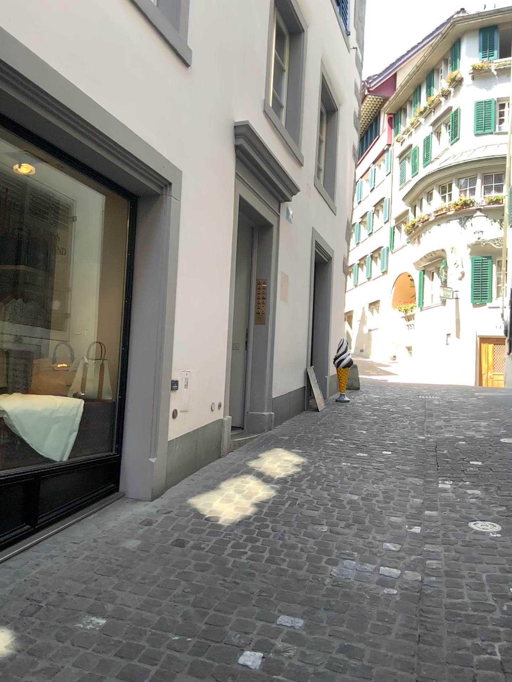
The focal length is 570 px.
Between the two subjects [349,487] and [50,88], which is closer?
[50,88]

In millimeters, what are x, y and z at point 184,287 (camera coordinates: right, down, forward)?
(-528, -371, 4117)

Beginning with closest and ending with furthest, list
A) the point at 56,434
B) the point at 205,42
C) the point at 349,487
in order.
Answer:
the point at 56,434 → the point at 349,487 → the point at 205,42

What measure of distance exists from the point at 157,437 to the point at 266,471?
3.53ft

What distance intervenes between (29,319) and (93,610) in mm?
2551

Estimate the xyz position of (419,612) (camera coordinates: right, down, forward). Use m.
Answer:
(0.69, 1.17, 2.44)

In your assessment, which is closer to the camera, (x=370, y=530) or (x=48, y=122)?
(x=48, y=122)

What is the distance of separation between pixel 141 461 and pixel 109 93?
89.5 inches

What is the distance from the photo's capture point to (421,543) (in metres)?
3.15

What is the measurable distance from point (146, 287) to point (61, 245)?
0.90 meters

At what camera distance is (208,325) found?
4570 millimetres

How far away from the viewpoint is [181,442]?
4.23 m

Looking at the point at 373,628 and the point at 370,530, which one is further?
the point at 370,530

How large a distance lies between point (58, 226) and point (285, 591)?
3.09 m

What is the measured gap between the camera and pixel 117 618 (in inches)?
90.8

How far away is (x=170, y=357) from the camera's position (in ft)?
12.9

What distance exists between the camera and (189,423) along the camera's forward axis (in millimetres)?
4344

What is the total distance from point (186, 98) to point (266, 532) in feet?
10.0

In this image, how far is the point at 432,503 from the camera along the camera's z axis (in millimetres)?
3807

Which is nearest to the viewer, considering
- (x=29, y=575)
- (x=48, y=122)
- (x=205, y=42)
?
(x=29, y=575)

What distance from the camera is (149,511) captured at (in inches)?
138

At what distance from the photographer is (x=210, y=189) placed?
462 cm

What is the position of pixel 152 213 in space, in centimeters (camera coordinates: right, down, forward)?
(-72, -86, 390)
